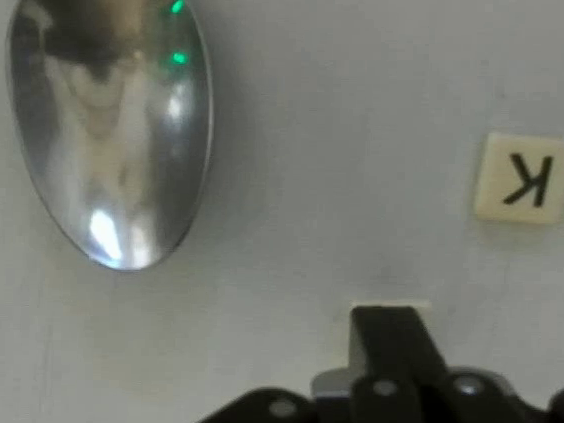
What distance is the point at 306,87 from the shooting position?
0.519ft

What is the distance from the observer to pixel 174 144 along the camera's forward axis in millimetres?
140

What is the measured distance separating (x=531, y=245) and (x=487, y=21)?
0.167 feet

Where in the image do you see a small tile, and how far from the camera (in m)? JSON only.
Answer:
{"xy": [392, 304], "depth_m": 0.172}

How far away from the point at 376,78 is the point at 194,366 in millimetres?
79

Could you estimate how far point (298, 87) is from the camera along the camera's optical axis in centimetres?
15.8

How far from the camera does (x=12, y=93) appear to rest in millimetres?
144

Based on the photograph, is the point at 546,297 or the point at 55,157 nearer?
the point at 55,157

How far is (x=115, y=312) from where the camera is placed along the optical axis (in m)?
0.171

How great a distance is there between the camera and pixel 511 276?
171 millimetres

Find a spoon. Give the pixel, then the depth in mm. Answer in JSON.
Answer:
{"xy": [113, 100], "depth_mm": 137}

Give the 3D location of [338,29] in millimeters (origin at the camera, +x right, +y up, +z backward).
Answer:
(12, 37, -155)

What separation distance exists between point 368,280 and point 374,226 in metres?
0.013

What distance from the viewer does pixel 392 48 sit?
6.16 inches

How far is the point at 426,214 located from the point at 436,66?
0.032m

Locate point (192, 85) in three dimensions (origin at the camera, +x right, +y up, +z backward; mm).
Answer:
(-17, 24, -141)

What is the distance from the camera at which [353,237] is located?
0.549 feet

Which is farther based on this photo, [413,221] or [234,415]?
[413,221]

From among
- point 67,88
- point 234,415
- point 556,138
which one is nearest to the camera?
point 234,415
